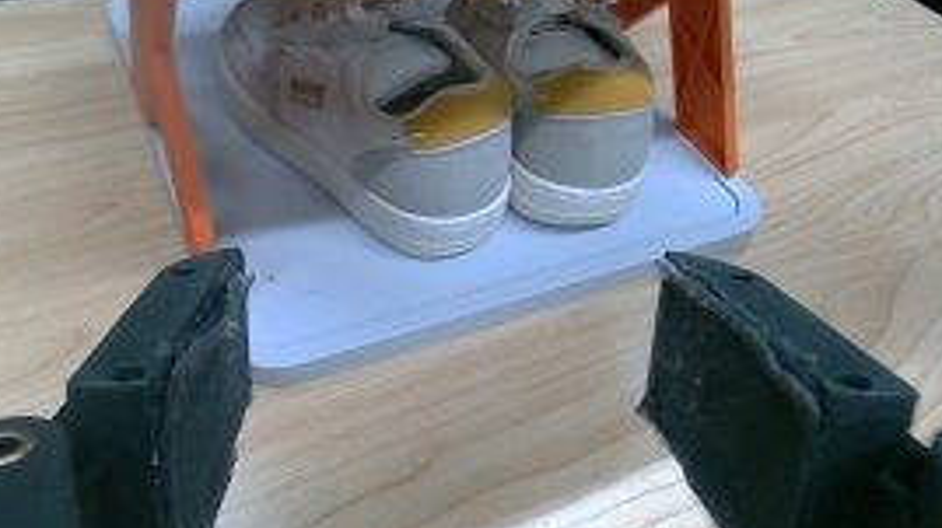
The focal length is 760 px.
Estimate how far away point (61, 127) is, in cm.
34.6
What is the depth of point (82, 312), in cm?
28.0
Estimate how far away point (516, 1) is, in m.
0.309
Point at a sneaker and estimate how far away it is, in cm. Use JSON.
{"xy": [365, 96], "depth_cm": 27.3}
